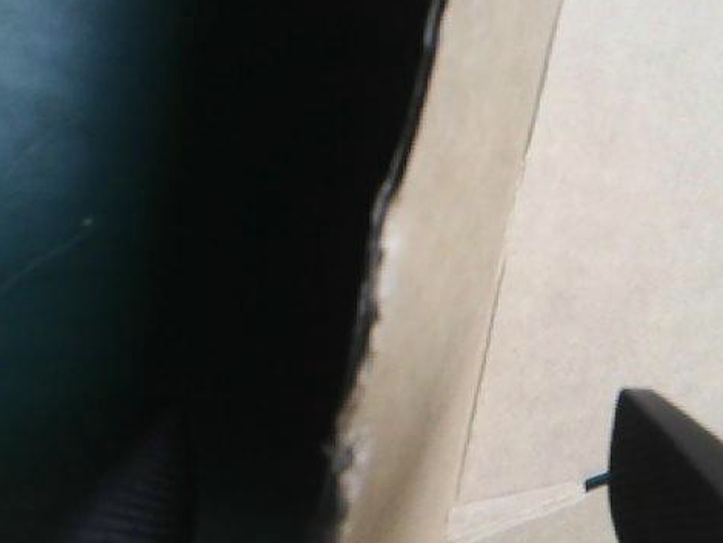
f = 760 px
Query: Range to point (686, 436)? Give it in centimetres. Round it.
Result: around 10 cm
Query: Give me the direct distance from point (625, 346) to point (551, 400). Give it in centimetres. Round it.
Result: around 4 cm
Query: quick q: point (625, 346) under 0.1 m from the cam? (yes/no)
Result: no
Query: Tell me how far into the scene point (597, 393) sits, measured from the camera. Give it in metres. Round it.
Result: around 0.23 m
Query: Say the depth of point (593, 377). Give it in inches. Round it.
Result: around 9 in
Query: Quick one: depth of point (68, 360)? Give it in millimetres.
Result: around 124 mm
